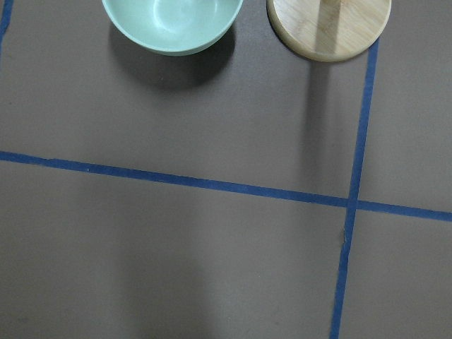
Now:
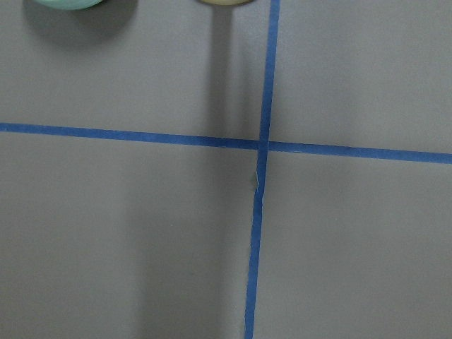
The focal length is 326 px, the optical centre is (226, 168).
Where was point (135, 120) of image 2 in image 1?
[227, 170]
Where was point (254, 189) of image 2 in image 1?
[341, 245]
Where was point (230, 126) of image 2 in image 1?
[321, 183]
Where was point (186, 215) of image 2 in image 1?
[274, 267]
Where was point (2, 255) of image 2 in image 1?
[82, 300]
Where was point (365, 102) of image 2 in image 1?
[449, 168]
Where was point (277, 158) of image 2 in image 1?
[365, 217]
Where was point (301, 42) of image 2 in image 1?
[393, 105]
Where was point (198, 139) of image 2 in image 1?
[288, 193]
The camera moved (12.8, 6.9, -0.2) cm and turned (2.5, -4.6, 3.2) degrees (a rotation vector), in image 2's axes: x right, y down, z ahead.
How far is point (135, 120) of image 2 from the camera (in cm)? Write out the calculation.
In image 1: (227, 170)
Lens distortion: small
With the camera's turn undone = (227, 170) rotated by (-2.5, 4.6, -3.2) degrees = (254, 183)
Disparity in x = 254 - 135 = 119 px
Pixels from centre = 254 - 226 = 28 px
Depth = (focal length · move right - pixels from centre · move ahead) / disparity = (326 · 12.8 - 28 · (-0.2)) / 119 = (4172.8 - (-5.6)) / 119 = 4178.4 / 119 = 35.1 cm
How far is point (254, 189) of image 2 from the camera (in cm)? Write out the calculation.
In image 1: (341, 245)
Lens distortion: small
With the camera's turn undone = (341, 245) rotated by (-2.5, 4.6, -3.2) degrees = (378, 255)
Disparity in x = 378 - 254 = 124 px
Pixels from centre = 378 - 226 = 152 px
Depth = (focal length · move right - pixels from centre · move ahead) / disparity = (326 · 12.8 - 152 · (-0.2)) / 124 = (4172.8 - (-30.4)) / 124 = 4203.2 / 124 = 33.9 cm
